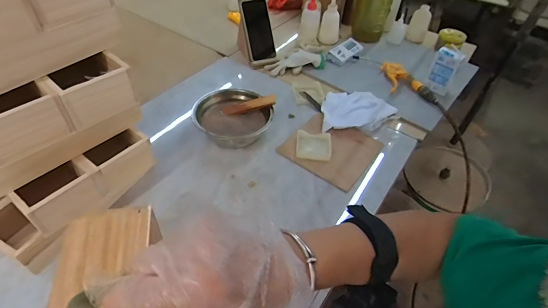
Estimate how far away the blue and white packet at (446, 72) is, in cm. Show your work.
Endpoints: (455, 46), (431, 89)
Physical size: about 13.3 cm
Size in the image = sqrt((455 - 431)^2 + (89 - 46)^2) = 49 px
Focal length: about 330 px
Depth = focal length * physical size / size in the image = 330 * 13.3 / 49 = 89.6 cm
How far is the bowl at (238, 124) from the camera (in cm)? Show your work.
Endpoints: (191, 117), (273, 117)
Physical size: about 18.3 cm
Size in the image = 273 - 191 = 82 px
Depth = focal length * physical size / size in the image = 330 * 18.3 / 82 = 73.6 cm
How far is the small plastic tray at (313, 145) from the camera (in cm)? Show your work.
Endpoints: (296, 145), (331, 145)
Physical size: about 7.8 cm
Size in the image = 331 - 296 = 35 px
Depth = focal length * physical size / size in the image = 330 * 7.8 / 35 = 73.5 cm
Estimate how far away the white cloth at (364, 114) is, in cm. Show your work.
Endpoints: (321, 111), (397, 110)
Physical size: about 18.8 cm
Size in the image = sqrt((397 - 321)^2 + (111 - 110)^2) = 76 px
Depth = focal length * physical size / size in the image = 330 * 18.8 / 76 = 81.6 cm
